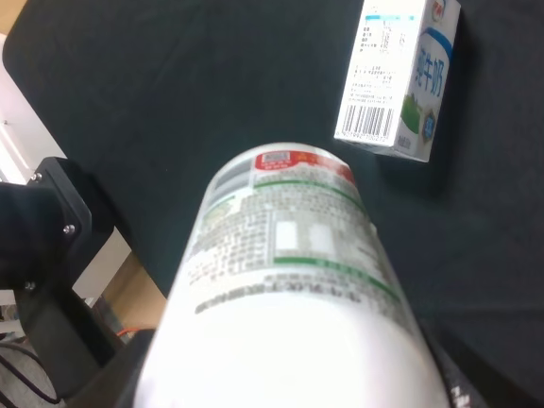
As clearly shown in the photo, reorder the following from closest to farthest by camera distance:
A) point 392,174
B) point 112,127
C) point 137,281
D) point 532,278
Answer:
point 532,278, point 392,174, point 112,127, point 137,281

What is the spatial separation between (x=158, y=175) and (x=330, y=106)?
176 millimetres

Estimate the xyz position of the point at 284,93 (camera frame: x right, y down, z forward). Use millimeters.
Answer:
(10, -88, 455)

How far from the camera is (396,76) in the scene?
0.338 metres

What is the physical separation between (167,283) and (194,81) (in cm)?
18.0

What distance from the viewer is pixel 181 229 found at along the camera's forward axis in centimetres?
49.9

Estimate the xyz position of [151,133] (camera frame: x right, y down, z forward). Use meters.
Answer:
(-0.111, -0.065, 0.523)

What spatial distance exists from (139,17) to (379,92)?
291 millimetres

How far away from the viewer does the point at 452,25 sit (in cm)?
37.9

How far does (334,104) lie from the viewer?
17.00 inches

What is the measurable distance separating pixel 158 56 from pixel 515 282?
13.96 inches

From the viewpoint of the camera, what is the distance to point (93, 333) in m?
0.509

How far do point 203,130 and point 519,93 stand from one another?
0.251 metres

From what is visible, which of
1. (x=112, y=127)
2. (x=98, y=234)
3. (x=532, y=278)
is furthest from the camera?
(x=112, y=127)

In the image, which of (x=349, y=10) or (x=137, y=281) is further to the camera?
(x=137, y=281)

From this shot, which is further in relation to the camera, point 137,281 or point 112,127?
point 137,281

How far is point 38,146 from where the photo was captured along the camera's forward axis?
1.324m

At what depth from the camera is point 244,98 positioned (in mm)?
475

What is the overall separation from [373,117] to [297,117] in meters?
0.113

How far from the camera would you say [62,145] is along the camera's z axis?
581 millimetres

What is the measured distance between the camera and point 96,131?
0.557 meters

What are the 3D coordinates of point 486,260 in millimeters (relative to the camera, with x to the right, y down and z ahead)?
(137, 36, 369)

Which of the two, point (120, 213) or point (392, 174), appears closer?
point (392, 174)
